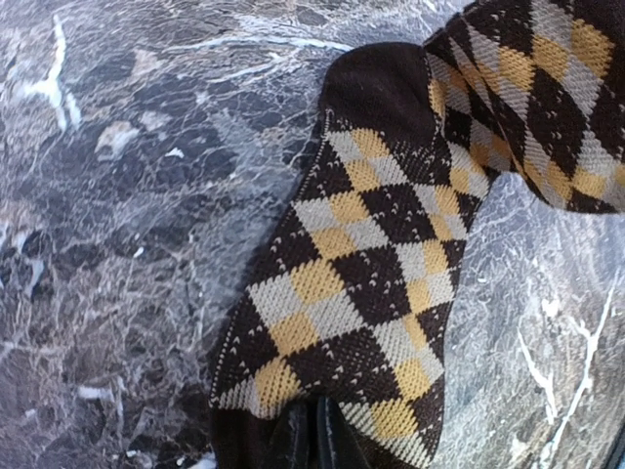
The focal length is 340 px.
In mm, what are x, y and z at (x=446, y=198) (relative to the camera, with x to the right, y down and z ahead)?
(57, -15, 126)

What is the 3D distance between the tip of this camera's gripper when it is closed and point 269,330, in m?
0.028

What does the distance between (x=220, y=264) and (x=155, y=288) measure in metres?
0.021

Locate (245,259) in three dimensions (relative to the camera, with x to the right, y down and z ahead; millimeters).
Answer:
(-19, 7, 105)

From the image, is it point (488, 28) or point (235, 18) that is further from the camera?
point (235, 18)

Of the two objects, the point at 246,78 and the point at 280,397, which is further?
the point at 246,78

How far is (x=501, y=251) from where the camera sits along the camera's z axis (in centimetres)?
14.5

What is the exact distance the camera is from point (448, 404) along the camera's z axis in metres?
0.115

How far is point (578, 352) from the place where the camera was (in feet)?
0.508

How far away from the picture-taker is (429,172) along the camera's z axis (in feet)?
0.410

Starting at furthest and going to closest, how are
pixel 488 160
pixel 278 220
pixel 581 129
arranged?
pixel 488 160, pixel 278 220, pixel 581 129

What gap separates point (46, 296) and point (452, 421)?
0.155 metres

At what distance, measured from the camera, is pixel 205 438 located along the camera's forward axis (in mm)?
86

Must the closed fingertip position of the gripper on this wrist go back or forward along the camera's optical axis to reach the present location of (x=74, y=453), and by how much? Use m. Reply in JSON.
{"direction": "back", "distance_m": 0.020}

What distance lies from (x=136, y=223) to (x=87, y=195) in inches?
0.78

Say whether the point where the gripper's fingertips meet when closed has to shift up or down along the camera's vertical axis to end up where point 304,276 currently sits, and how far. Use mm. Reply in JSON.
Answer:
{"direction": "up", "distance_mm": 40}

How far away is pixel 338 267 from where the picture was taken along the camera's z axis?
10.1 cm

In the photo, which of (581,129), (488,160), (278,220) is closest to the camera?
(581,129)

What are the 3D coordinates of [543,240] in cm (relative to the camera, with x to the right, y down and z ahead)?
(14.0, 0.3, 16.2)

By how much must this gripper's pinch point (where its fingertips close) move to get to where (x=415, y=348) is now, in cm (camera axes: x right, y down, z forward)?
(3.2, -1.7, 0.6)

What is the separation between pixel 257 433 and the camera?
0.269 feet

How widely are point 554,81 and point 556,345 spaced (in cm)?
15.1

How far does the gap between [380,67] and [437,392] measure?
5.04 inches

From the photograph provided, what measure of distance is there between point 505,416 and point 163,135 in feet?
0.619

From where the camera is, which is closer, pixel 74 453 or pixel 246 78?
pixel 74 453

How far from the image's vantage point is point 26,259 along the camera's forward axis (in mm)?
80

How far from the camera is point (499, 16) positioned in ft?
0.239
